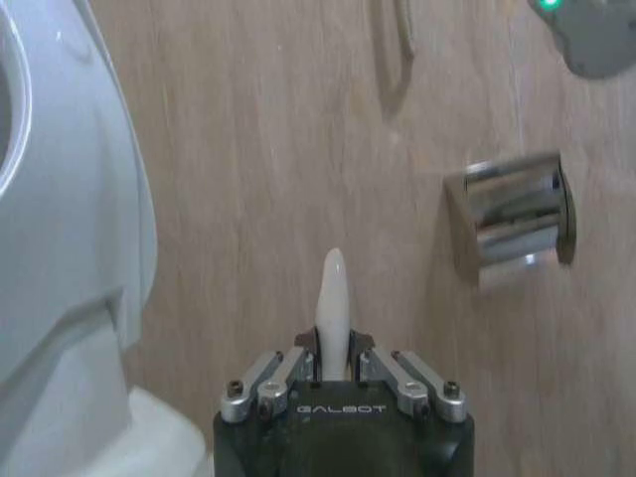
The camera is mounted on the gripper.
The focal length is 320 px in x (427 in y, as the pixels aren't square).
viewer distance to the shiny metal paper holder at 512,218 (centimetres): 44.9
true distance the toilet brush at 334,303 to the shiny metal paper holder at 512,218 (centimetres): 36.9
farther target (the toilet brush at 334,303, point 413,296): point 413,296
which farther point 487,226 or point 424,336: point 424,336
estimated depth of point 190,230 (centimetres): 56.4
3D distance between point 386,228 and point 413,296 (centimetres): 9.9
